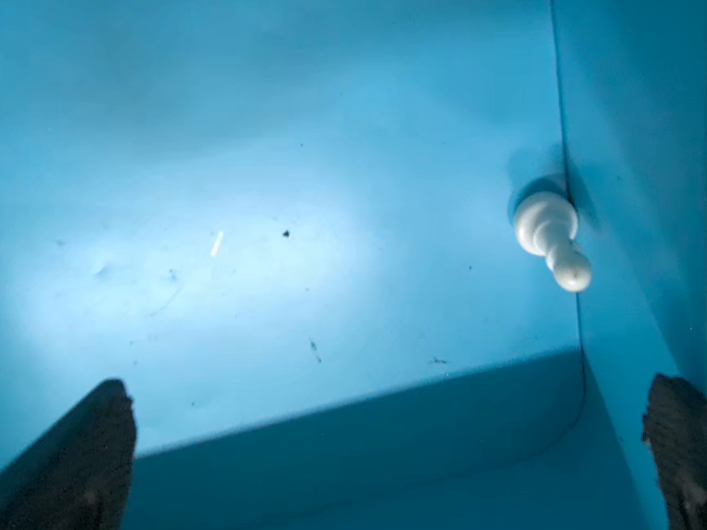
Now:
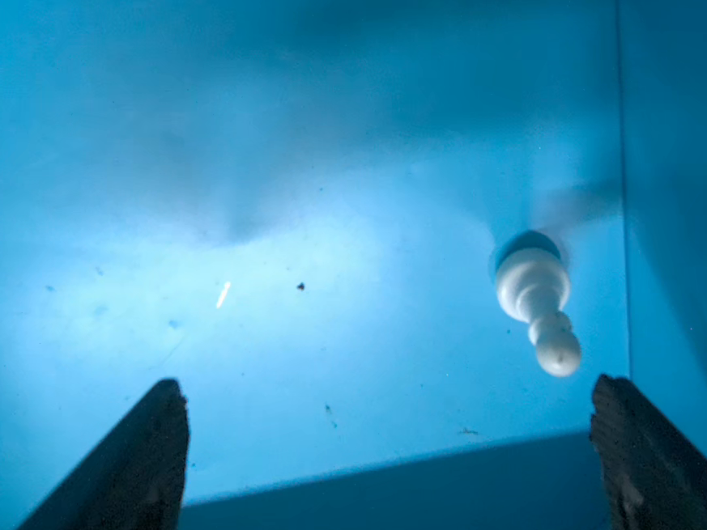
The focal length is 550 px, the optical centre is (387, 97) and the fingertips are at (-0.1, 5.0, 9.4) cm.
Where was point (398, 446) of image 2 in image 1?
[377, 378]
